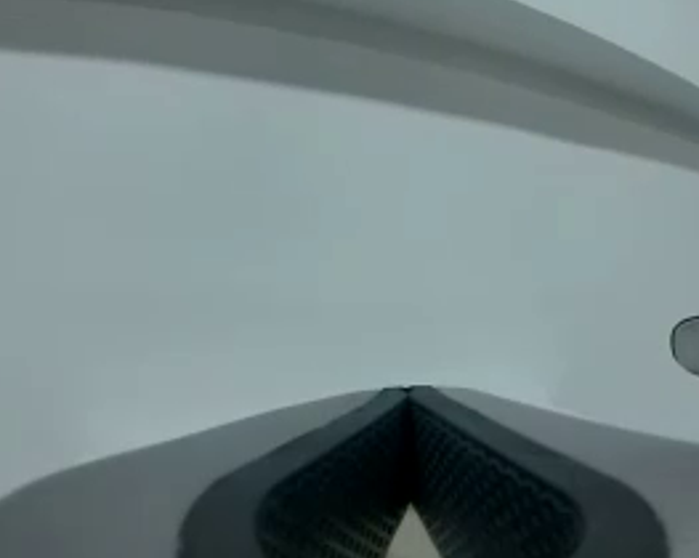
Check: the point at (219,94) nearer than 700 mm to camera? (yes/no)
yes
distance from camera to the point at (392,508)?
~110 mm
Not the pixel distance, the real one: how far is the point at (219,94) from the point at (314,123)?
~153 mm
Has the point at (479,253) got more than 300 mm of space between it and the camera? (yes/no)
yes
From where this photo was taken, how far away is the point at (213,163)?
~556 mm
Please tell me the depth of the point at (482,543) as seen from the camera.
~85 mm
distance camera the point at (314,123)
~595 mm
